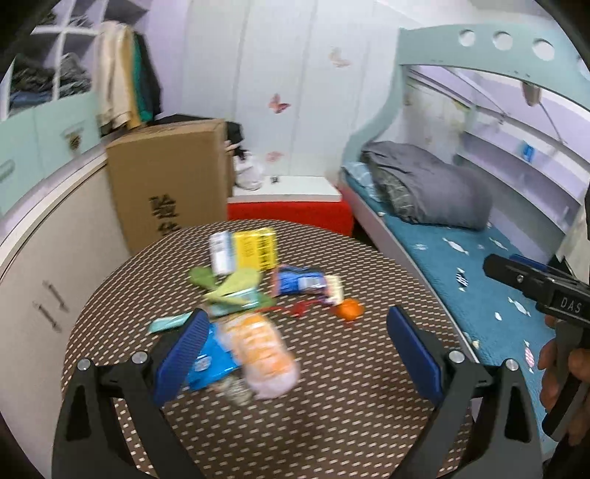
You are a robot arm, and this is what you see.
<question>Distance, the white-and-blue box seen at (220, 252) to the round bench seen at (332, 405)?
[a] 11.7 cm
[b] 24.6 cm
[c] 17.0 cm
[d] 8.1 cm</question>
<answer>[b] 24.6 cm</answer>
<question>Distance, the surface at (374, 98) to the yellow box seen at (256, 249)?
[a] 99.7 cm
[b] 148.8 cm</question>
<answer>[b] 148.8 cm</answer>
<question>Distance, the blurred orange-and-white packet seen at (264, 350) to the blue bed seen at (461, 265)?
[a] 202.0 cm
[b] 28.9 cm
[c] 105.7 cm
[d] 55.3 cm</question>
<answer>[c] 105.7 cm</answer>
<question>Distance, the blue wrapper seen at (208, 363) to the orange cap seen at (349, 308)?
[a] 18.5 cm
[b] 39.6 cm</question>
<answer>[a] 18.5 cm</answer>
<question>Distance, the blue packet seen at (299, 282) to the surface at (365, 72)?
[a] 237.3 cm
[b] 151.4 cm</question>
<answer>[b] 151.4 cm</answer>
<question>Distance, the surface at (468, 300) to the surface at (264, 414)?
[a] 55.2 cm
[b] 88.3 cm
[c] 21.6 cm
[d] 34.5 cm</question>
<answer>[b] 88.3 cm</answer>
